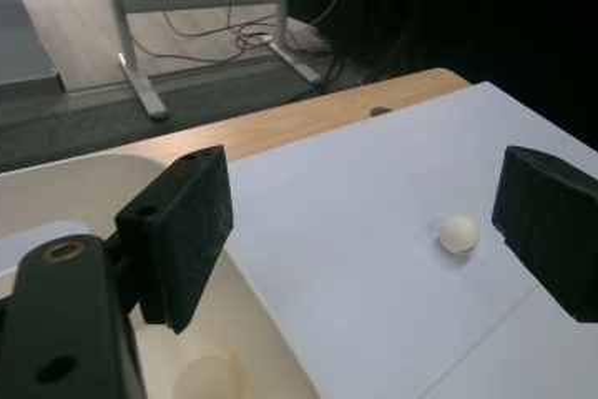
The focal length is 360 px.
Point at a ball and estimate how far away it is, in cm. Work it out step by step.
Position in the image: (457, 233)
Edges: (437, 229), (479, 239)
Apparent size = √((479 − 437)² + (239 − 229)²) = 43 px
Real size ≈ 4.1 cm
Depth = focal length × real size / apparent size = 360 × 4.1 / 43 = 34.3 cm
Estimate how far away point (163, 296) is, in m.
0.075
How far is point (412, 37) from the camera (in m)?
1.595
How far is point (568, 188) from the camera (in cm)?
8.0
